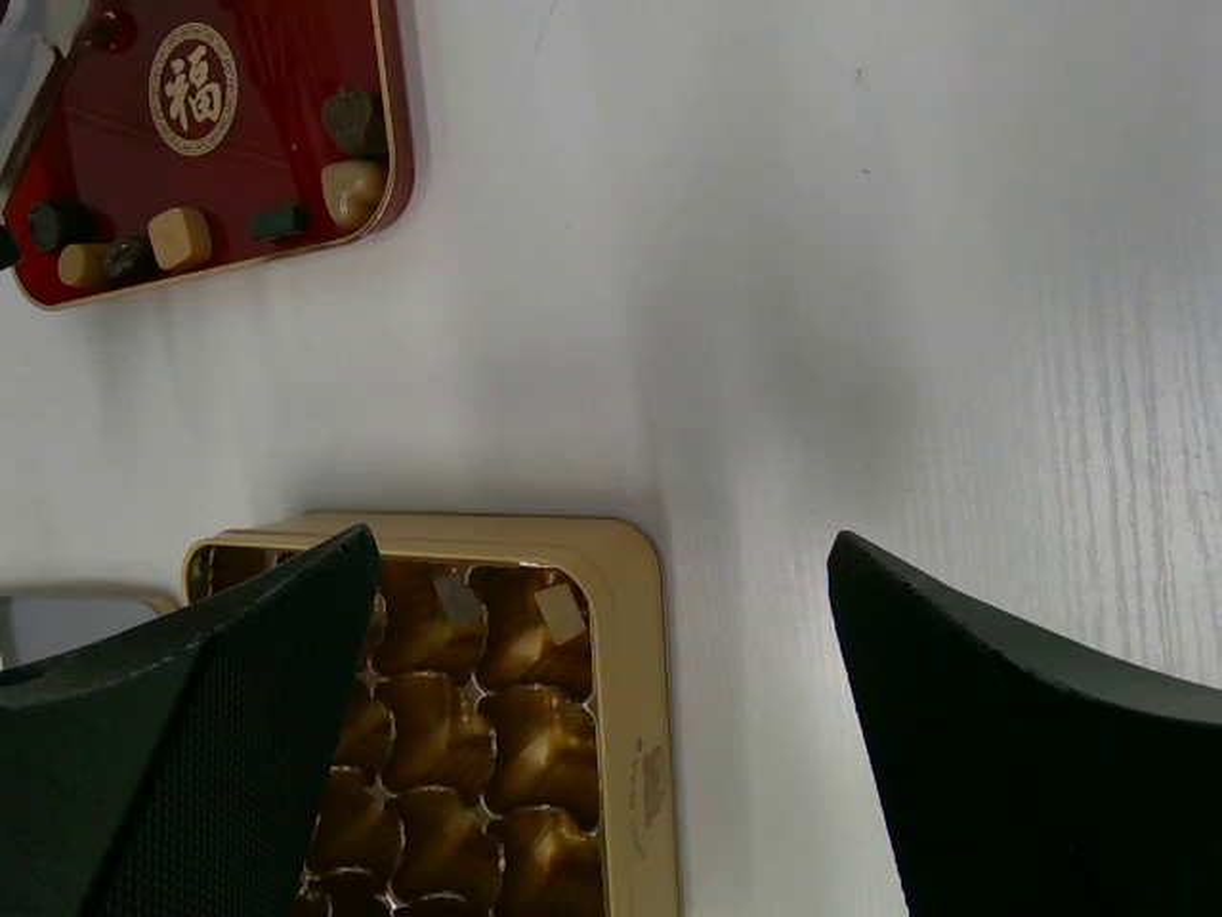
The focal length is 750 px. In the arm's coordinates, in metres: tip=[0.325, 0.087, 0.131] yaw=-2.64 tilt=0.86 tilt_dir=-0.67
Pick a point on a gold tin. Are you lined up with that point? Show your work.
Gold tin: at (499, 788)
Where the gripper would land if lowered vertically: (744, 482)
Offset right in the image ≈ -0.072 m
Offset up in the image ≈ -0.106 m
Image right, in the arm's axes = (cos(yaw), sin(yaw)) = (cos(-2.64), sin(-2.64)) = (-0.877, -0.481)
Image up, in the arm's axes = (-sin(yaw), cos(yaw)) = (0.481, -0.877)
Move = offset right × image right + offset up × image up = -0.072 × (-0.877, -0.481) + (-0.106) × (0.481, -0.877) = (0.012, 0.128) m
New position = tip + move = (0.325, 0.087) + (0.012, 0.128) = (0.337, 0.215) m
Length of the move = √(0.012² + 0.128²) = 0.129 m
Lined up (within 0.02 m)? 0.129 ≥ 0.02, so no
